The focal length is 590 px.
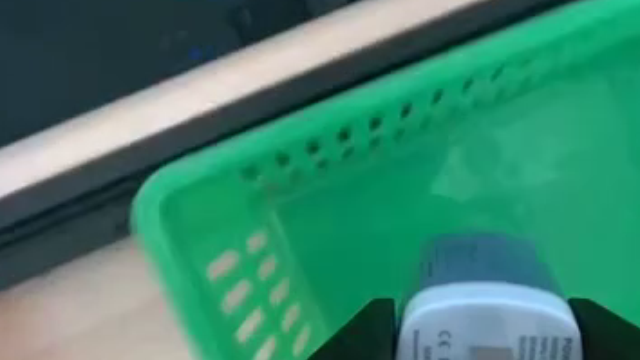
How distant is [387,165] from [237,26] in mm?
372

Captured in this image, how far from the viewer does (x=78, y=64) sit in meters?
0.513

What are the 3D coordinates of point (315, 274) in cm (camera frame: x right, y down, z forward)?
(-0.1, 2.6, 16.4)

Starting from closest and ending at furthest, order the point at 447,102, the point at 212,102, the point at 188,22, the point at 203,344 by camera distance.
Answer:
1. the point at 203,344
2. the point at 447,102
3. the point at 212,102
4. the point at 188,22

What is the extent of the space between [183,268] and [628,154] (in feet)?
0.409

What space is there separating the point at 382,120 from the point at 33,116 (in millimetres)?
461

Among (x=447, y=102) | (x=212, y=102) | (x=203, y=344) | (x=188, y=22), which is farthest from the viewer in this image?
(x=188, y=22)

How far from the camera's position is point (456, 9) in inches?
5.67

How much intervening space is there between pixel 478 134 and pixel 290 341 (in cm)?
7.5

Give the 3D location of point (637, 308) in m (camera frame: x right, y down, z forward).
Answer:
(0.095, 0.038, 0.160)

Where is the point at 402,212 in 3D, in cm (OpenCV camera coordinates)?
(2.3, 0.9, 16.2)

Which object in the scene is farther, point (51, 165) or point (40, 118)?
point (40, 118)

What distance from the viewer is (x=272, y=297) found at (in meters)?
0.142

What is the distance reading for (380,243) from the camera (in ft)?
0.533

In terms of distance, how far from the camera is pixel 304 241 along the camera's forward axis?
163 millimetres

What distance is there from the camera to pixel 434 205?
16.1 cm

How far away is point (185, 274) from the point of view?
0.350ft

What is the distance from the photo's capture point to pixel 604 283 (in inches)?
6.31

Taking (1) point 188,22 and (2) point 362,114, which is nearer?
(2) point 362,114

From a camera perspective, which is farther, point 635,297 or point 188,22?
point 188,22

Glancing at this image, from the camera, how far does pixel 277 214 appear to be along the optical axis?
163 millimetres

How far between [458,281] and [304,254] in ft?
0.262

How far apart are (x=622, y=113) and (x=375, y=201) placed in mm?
75
